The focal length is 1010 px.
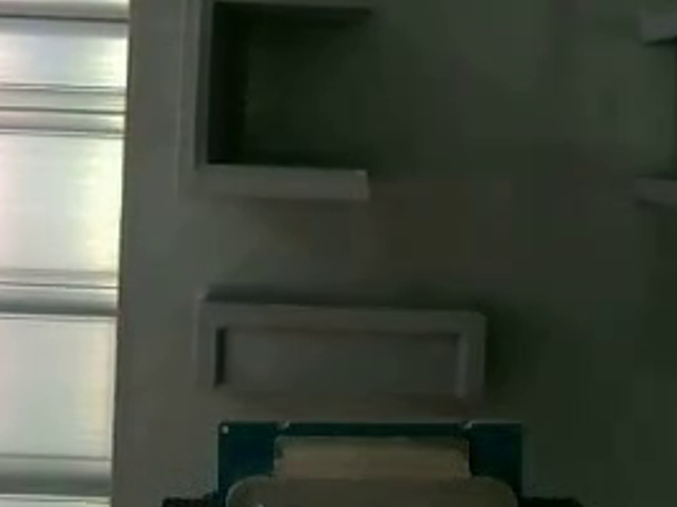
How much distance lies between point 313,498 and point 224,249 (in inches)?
3.06

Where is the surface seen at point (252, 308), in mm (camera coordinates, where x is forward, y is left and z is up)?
(201, 17, -11)

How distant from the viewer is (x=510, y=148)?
211 mm

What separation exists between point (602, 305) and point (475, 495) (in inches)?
3.31

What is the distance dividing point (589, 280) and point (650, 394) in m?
0.028

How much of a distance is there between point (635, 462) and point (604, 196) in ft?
0.191

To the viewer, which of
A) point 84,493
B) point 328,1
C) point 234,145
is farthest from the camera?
point 84,493

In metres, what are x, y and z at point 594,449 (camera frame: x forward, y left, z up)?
(0.222, -0.055, -0.042)

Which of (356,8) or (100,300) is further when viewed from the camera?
(100,300)

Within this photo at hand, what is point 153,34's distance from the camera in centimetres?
20.4

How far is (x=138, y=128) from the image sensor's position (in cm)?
20.7

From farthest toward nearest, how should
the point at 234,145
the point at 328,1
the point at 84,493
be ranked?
the point at 84,493
the point at 234,145
the point at 328,1

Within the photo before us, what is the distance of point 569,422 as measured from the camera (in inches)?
8.71

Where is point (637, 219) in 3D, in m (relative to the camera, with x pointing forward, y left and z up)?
(0.215, -0.064, 0.008)

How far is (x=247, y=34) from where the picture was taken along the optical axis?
20.1cm

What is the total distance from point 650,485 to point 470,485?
0.306 feet

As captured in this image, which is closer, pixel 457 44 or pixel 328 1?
pixel 328 1

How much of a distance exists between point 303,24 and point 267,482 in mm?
99

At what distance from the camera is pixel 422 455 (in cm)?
15.1

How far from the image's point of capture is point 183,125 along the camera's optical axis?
0.169 m

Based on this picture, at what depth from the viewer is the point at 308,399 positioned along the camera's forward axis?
0.208 meters

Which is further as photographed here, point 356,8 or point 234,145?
point 234,145

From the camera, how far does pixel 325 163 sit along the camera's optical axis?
0.686 feet
